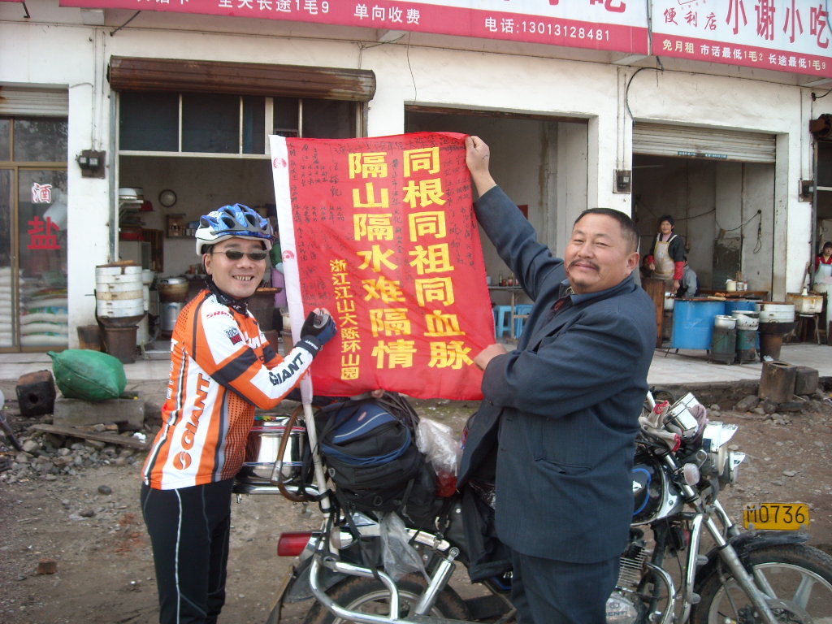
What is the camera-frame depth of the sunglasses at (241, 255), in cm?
254.9
